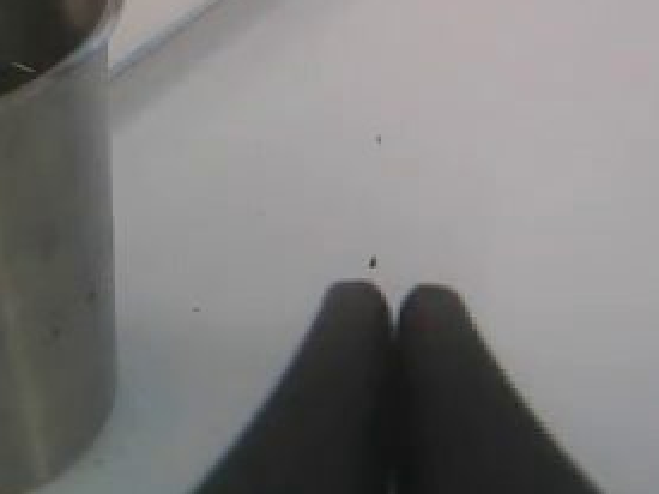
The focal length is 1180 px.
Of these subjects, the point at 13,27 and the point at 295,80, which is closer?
the point at 13,27

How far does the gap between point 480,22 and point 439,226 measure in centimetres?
12.1

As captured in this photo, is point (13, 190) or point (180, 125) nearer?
point (13, 190)

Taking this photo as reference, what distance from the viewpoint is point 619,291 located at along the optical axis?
1.146ft

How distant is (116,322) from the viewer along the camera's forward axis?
1.037 ft

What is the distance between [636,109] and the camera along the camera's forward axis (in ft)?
1.360

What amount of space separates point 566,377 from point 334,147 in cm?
12.1

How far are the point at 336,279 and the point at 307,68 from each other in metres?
0.112

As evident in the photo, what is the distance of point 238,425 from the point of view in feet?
1.039

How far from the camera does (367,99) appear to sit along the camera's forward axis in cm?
42.2

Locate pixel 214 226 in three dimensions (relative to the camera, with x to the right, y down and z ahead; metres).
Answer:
(-0.036, -0.007, 0.374)

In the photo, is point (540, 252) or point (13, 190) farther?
point (540, 252)

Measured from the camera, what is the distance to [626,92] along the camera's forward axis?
1.384ft

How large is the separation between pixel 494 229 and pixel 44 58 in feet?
0.503

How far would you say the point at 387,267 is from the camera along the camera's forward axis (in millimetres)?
358

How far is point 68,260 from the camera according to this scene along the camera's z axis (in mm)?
264

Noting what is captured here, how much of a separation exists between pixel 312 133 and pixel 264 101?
2.5cm

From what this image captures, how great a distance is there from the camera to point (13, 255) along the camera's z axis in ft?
0.811

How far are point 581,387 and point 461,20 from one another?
18.6 cm

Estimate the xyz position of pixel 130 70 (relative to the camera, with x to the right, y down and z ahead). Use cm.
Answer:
(-7.4, -6.6, 43.9)

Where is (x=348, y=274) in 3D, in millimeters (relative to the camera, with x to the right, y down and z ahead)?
(6, 8, 358)
